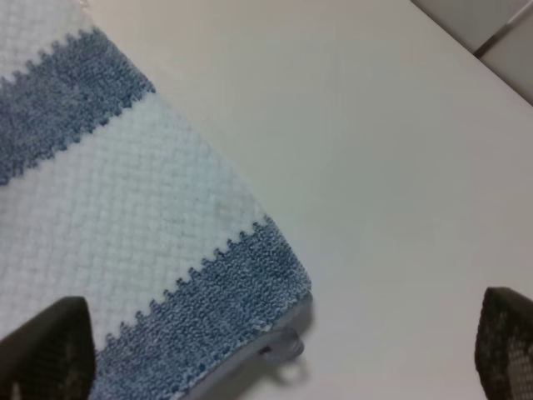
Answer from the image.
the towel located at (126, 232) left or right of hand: Left
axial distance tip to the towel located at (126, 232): 13.6 centimetres
